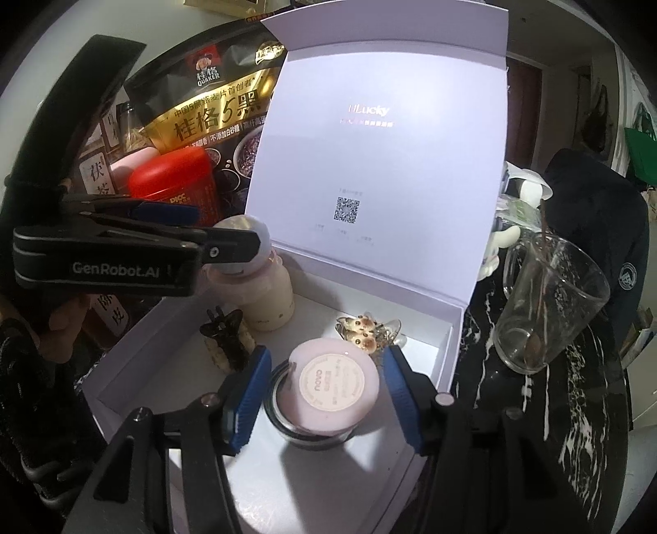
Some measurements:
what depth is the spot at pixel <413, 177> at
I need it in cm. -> About 16.7cm
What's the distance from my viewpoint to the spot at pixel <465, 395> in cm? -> About 17.2cm
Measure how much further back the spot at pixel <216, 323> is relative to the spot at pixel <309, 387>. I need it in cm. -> About 6.8cm
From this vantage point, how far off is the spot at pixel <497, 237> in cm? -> About 17.5cm
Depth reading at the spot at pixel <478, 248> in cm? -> About 15.5cm
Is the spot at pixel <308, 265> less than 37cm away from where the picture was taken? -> Yep
